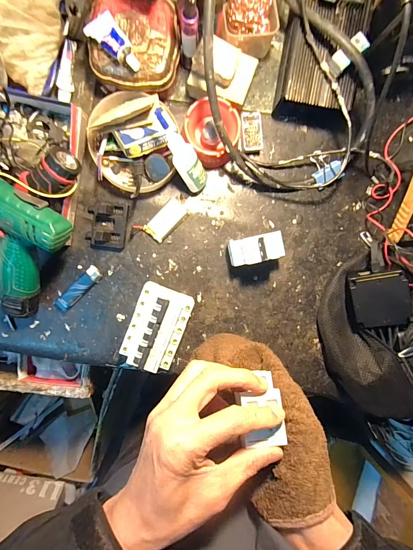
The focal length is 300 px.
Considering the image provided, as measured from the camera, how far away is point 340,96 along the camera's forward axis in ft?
1.303

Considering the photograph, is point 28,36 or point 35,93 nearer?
point 28,36

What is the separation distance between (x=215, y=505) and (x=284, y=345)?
0.992ft

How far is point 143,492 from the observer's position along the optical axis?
224mm

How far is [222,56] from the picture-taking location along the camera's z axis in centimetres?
38.6

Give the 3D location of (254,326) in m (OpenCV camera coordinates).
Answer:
(0.080, 0.085, 0.492)

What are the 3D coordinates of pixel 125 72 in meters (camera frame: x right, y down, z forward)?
(-0.107, -0.269, 0.390)

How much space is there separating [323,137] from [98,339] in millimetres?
483

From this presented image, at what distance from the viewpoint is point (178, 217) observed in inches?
18.26

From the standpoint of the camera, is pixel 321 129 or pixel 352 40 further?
pixel 321 129

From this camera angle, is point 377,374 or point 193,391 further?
point 377,374

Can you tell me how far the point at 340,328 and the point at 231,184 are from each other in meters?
0.292

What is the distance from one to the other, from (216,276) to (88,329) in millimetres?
222

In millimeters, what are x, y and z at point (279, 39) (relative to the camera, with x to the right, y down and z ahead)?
(112, -359, 445)

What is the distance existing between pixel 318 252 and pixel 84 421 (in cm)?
102.3

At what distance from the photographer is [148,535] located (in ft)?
0.724

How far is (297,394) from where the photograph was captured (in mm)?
294

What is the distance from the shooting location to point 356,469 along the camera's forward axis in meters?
0.967

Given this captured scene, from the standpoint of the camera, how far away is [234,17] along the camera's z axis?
0.396 m

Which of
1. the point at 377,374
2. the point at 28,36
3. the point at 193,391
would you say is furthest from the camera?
the point at 377,374

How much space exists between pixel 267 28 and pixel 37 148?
35.0 cm

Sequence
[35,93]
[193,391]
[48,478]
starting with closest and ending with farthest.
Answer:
1. [193,391]
2. [35,93]
3. [48,478]

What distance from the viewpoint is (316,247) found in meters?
0.483
